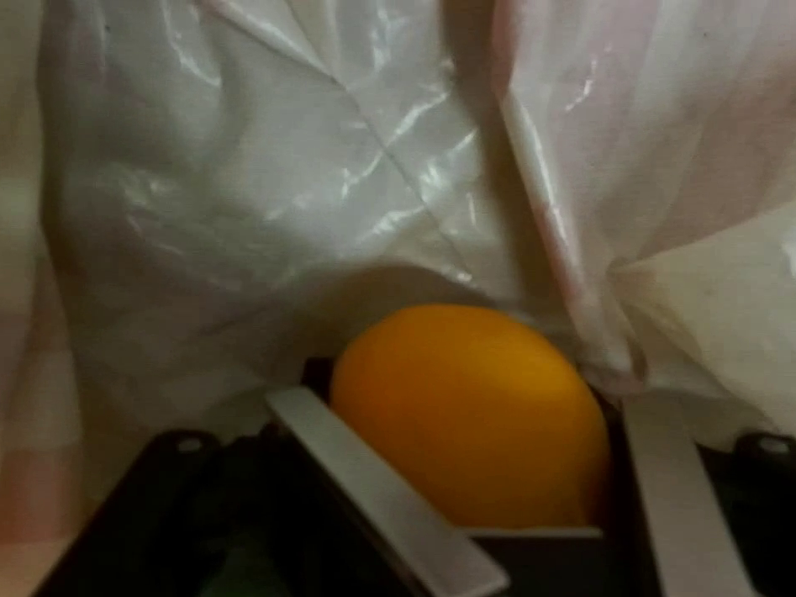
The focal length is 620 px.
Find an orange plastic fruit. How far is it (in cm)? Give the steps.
Pixel: (460, 393)
Opposite edges: (382, 321), (595, 521)
Span in pixels = √((595 - 382)² + (521 - 321)²) = 292 px
Physical span ≈ 5.7 cm
Distance from the camera = focal length × physical span / span in pixels = 620 × 5.7 / 292 = 12.1 cm
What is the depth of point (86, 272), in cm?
14.2
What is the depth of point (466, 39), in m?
0.13
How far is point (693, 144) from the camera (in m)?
0.14
